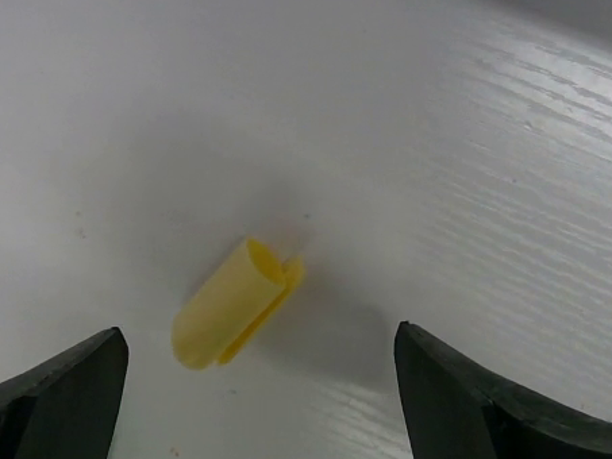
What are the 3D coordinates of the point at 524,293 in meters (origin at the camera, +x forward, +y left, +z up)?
(0.157, -0.064, -0.019)

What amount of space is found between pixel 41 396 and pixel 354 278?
3.84 inches

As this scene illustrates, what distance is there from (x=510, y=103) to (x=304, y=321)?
87 millimetres

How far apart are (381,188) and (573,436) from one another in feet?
0.323

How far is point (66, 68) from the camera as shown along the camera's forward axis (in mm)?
173

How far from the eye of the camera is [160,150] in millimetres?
171

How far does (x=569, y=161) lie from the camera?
0.497ft

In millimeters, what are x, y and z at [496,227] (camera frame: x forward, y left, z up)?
(157, -55, 0)

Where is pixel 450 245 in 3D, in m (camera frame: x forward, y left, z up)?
(0.159, -0.042, -0.005)

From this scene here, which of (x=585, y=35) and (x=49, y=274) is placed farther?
(x=49, y=274)

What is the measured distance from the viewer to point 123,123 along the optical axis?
17.2 centimetres

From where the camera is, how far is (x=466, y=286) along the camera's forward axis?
0.525 ft

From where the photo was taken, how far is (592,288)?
0.505ft

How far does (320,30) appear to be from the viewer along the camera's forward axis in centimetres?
15.9

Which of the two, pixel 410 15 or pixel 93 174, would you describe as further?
pixel 93 174

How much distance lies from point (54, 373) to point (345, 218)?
0.093m

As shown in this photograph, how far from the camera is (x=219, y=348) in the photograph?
16.0 centimetres

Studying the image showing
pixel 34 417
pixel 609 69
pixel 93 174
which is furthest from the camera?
pixel 93 174

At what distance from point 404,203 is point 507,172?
2.9 cm

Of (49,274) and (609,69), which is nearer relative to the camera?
(609,69)

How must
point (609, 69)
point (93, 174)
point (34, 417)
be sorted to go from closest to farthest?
point (34, 417) → point (609, 69) → point (93, 174)

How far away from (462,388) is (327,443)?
0.090 metres

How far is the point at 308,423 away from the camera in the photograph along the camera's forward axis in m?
0.174
